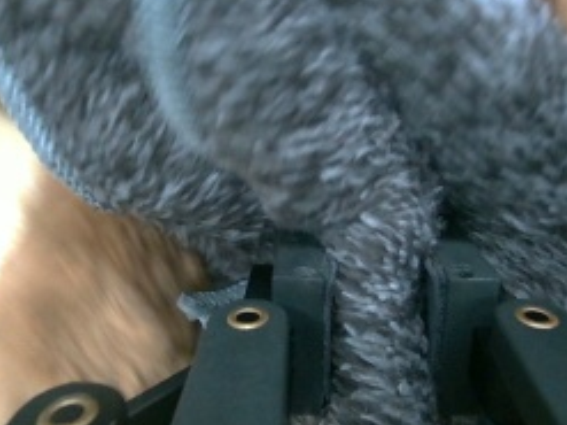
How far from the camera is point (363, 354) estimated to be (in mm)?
83

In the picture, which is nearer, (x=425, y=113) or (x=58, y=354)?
(x=425, y=113)

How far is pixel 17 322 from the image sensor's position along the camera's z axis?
0.459ft

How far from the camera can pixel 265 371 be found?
0.063 m

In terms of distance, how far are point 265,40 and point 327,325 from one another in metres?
0.049

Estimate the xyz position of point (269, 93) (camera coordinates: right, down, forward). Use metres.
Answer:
(-0.002, -0.021, 0.087)

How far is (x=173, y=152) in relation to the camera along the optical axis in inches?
3.88

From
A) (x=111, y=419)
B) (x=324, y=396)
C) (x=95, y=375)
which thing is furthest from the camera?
(x=95, y=375)

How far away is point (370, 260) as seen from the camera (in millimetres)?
86

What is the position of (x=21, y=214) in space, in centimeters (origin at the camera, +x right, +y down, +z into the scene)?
(-7.8, 0.1, 15.5)

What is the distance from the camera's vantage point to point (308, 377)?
81mm

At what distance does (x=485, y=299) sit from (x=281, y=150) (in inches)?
1.68

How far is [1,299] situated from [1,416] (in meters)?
0.031

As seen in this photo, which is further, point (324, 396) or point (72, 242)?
point (72, 242)

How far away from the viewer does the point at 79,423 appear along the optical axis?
0.199 feet

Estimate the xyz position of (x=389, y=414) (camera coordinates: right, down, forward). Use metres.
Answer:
(0.017, 0.033, 0.081)

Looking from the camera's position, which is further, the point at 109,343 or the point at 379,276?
the point at 109,343

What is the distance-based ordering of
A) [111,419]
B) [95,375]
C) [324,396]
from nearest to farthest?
[111,419], [324,396], [95,375]

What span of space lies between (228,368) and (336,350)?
0.085ft

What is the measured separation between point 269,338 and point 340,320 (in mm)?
19

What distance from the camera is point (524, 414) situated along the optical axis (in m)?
0.060

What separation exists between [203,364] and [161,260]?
0.249 feet

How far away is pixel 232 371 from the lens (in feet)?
0.209
